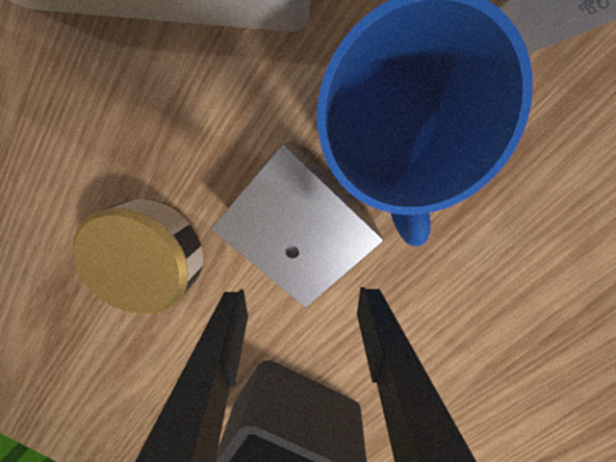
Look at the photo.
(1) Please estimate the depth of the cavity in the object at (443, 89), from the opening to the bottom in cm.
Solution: 8.5cm
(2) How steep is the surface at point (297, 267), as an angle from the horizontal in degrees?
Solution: 0°
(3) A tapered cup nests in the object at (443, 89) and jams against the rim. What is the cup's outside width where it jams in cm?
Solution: 7.0cm
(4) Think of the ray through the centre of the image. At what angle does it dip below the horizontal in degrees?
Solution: 70°
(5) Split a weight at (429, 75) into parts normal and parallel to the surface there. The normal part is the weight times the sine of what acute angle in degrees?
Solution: 0°
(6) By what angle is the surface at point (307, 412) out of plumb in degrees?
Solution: 0°
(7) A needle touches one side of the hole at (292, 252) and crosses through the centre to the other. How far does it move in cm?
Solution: 0.9cm
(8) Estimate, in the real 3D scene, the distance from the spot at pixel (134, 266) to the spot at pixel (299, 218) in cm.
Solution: 12.6cm
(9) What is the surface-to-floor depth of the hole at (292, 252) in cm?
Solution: 0.7cm
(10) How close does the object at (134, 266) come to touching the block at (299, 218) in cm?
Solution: 3.2cm
